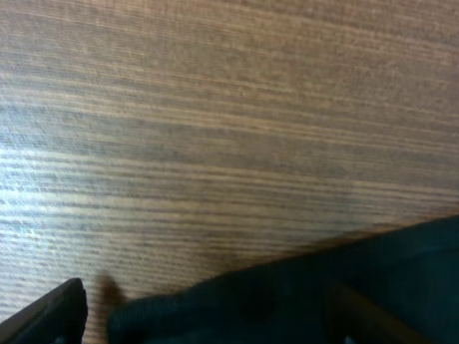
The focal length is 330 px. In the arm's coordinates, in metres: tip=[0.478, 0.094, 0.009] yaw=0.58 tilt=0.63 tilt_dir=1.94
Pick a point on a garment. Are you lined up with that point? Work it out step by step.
Garment: at (439, 270)
Going straight down, the gripper lands at: (197, 284)
Offset right in the image ≈ 0.098 m
Offset up in the image ≈ 0.003 m
Image right, in the arm's axes = (cos(yaw), sin(yaw)) = (cos(0.58), sin(0.58)) = (0.836, 0.548)
Image up, in the arm's axes = (-sin(yaw), cos(yaw)) = (-0.548, 0.836)
Move = offset right × image right + offset up × image up = 0.098 × (0.836, 0.548) + 0.003 × (-0.548, 0.836) = (0.080, 0.056) m
Goal = tip + move = (0.478, 0.094) + (0.080, 0.056) = (0.558, 0.150) m
Length of the move = √(0.080² + 0.056²) = 0.098 m
Lined up (within 0.02 m)? 0.098 ≥ 0.02, so no
